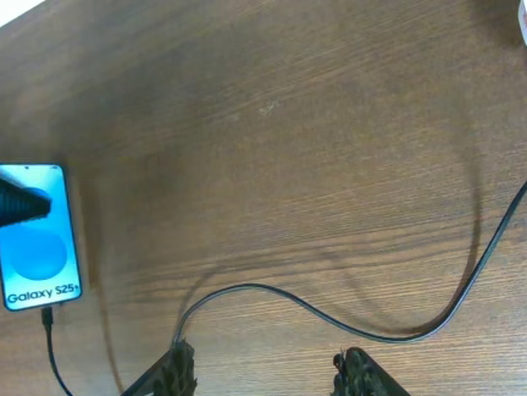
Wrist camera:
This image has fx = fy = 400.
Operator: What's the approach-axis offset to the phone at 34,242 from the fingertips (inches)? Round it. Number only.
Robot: 12
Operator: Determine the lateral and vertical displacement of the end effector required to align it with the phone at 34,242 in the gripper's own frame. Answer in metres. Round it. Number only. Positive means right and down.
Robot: (-0.26, 0.13)
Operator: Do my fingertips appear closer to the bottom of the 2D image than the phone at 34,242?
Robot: yes
